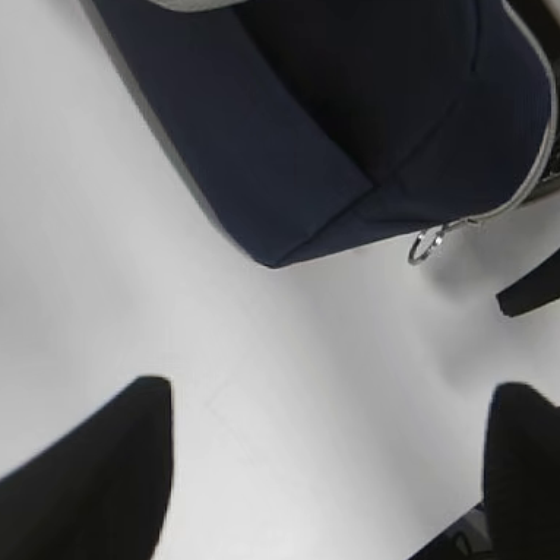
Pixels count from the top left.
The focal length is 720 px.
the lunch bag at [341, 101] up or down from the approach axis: up
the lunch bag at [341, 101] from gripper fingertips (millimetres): 153
